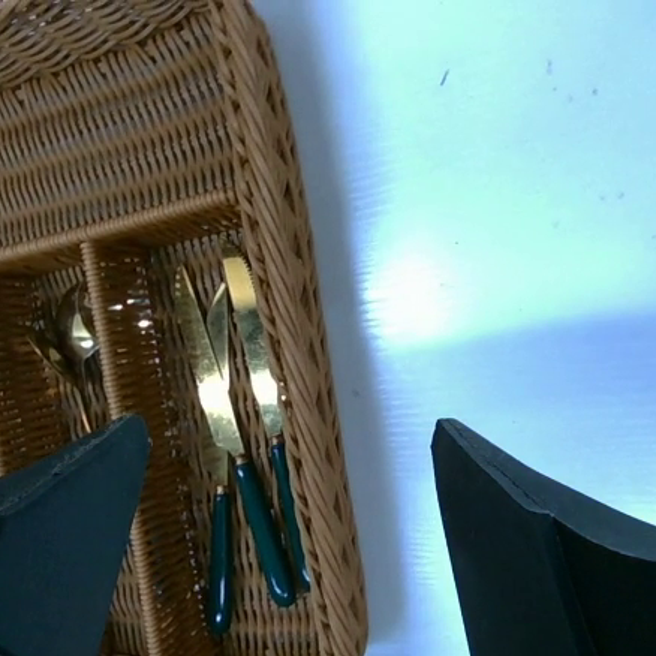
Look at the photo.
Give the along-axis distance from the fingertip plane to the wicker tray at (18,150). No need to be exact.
0.24 m.
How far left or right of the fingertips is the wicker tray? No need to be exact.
Left by 0.17 m.
